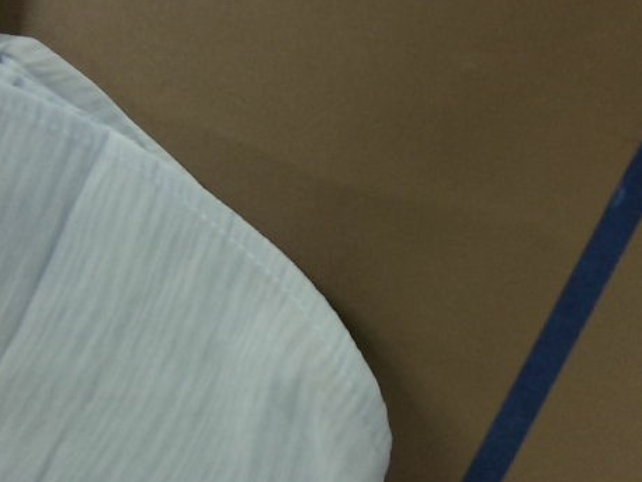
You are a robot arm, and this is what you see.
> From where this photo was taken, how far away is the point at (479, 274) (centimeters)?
Estimated at 19.1 cm.
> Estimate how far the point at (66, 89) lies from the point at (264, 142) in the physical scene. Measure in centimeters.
Close to 6.5 cm.
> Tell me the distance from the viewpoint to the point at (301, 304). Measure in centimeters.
Around 17.5 cm.
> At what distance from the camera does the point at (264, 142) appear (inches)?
Estimated at 7.7 in.
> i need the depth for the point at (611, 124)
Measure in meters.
I'd estimate 0.189 m.
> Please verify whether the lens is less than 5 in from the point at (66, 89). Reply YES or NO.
NO
